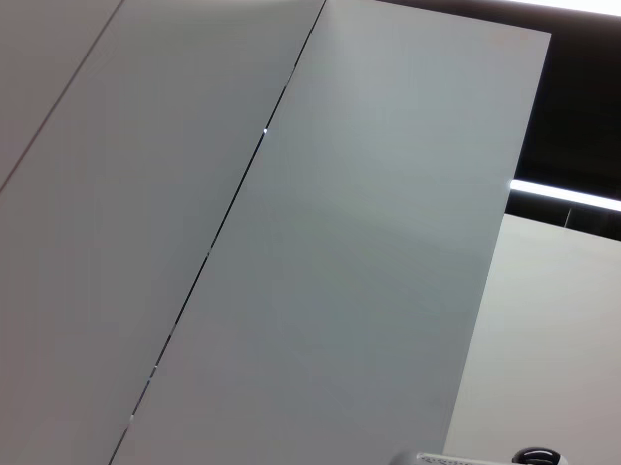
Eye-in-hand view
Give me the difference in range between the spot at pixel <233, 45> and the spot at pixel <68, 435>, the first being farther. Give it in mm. Taking the spot at pixel <68, 435> as the reference, the spot at pixel <233, 45> is farther away by 140 mm.
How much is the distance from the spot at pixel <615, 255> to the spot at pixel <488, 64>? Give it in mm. The spot at pixel <488, 64> lies at a distance from the spot at pixel <615, 255> of about 2328 mm.
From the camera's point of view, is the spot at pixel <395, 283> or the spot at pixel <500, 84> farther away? In terms of distance to the camera, between the spot at pixel <500, 84> and the spot at pixel <395, 283> the larger belongs to the spot at pixel <500, 84>.
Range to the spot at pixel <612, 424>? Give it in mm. The camera sees the spot at pixel <612, 424> at a depth of 2515 mm.
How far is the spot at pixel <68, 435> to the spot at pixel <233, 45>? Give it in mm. The distance separating the spot at pixel <68, 435> and the spot at pixel <233, 45> is roughly 537 mm.
